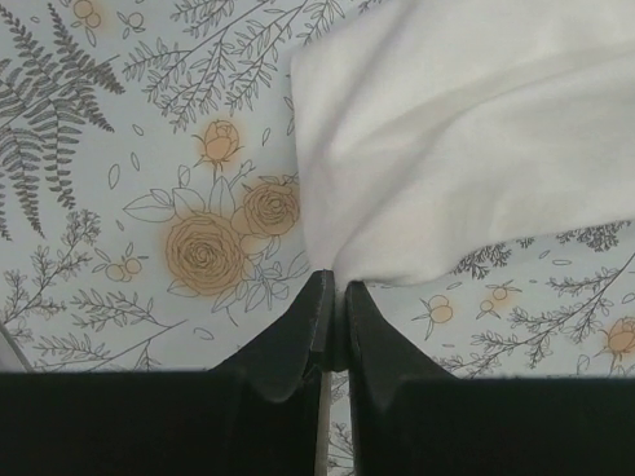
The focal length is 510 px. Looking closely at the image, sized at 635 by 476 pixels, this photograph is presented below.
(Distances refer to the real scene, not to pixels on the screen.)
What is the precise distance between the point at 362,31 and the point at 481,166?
71mm

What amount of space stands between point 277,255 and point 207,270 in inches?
1.44

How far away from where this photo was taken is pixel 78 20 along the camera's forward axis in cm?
23.1

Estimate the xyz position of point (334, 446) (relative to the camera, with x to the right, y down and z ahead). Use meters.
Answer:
(0.004, 0.048, 0.117)

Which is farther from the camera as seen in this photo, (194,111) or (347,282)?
(194,111)

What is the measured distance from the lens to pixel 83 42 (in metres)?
0.233

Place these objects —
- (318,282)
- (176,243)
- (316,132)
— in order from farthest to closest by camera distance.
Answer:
(176,243) > (316,132) > (318,282)

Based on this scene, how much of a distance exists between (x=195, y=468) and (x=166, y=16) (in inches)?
9.22

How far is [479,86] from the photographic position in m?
0.195

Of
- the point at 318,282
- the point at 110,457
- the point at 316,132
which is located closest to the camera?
the point at 110,457

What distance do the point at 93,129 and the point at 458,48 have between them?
17.0 cm

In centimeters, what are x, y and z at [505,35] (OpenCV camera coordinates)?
(7.2, -7.7, 18.8)

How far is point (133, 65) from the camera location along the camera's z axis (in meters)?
0.234

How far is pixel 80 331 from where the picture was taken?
27.4 centimetres

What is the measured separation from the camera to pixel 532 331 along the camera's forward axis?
0.251 meters

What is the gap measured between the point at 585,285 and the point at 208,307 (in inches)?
7.39

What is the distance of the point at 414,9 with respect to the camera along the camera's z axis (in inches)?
7.39

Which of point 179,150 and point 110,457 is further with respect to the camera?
point 179,150

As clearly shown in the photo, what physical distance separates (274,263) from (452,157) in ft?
0.339

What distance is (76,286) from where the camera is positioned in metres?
0.267

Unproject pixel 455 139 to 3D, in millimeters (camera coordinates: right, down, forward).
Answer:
(54, -39, 195)

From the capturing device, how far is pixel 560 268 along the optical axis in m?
0.241

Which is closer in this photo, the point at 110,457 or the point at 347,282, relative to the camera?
the point at 110,457
